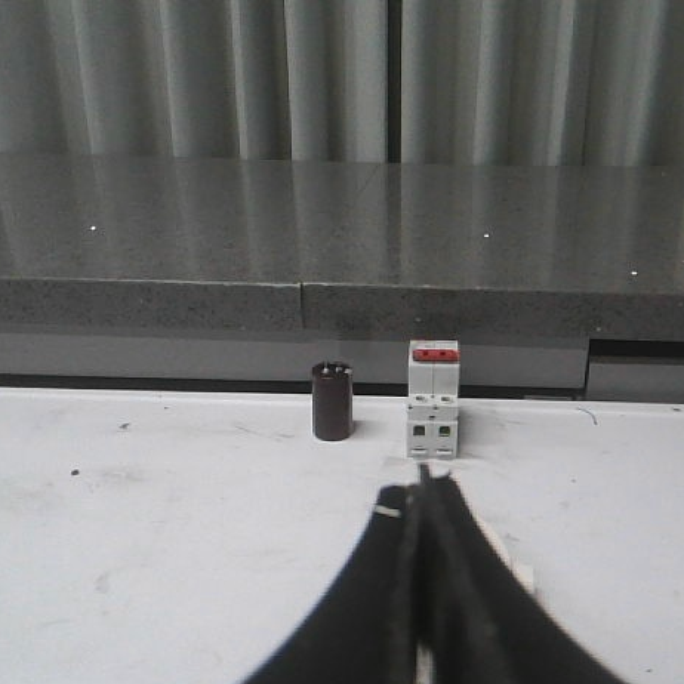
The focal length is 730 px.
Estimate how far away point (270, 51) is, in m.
1.135
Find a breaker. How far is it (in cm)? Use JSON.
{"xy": [431, 396], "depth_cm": 50.4}
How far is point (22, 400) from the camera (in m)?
0.584
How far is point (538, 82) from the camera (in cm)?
113.7
